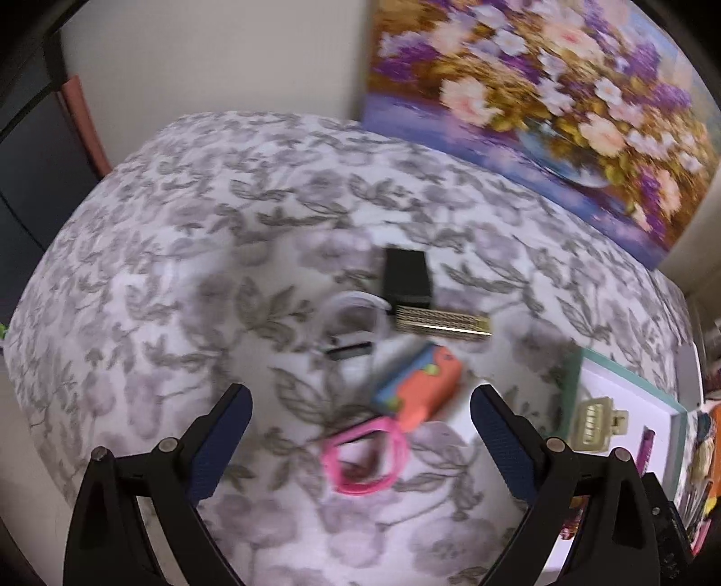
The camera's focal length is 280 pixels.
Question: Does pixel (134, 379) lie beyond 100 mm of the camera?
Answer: yes

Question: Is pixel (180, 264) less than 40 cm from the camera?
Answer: yes

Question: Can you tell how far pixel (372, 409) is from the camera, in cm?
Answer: Depth: 19.2 cm.

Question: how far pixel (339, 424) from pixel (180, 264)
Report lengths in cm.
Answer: Roughly 21.8 cm in a straight line.

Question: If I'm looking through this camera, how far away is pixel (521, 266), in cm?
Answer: Roughly 25.3 cm.

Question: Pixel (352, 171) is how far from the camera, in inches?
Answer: Its depth is about 12.2 in.

